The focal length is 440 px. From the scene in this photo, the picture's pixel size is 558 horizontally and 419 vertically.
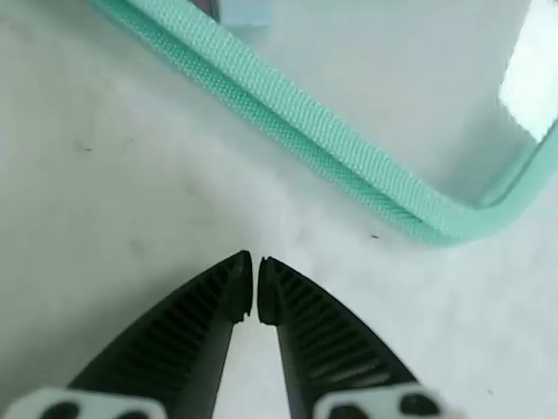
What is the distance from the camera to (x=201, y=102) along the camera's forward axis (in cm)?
16.6

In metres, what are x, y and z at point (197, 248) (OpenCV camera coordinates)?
(-0.031, 0.015, 0.165)

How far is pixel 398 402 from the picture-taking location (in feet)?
0.262

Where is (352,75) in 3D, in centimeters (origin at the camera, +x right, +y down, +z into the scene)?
(3.0, -5.4, 17.8)

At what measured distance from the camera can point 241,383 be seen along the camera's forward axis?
0.555ft

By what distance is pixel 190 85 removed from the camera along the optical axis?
0.540ft

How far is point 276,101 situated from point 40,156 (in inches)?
3.41

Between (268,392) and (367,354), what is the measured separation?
0.293ft

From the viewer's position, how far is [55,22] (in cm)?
15.6

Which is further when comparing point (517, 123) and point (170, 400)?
point (517, 123)

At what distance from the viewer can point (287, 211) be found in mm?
172

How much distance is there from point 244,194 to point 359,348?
3.40 inches

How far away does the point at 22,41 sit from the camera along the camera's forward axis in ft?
0.506

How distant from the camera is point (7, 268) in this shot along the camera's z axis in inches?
5.95

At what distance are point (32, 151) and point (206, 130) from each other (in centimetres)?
6.2

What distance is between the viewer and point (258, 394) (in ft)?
0.560

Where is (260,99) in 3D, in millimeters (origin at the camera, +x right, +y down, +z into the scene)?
(-7, -39, 156)

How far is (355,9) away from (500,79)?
0.067 metres

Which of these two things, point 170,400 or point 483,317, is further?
point 483,317

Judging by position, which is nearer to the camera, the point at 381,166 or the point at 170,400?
the point at 170,400
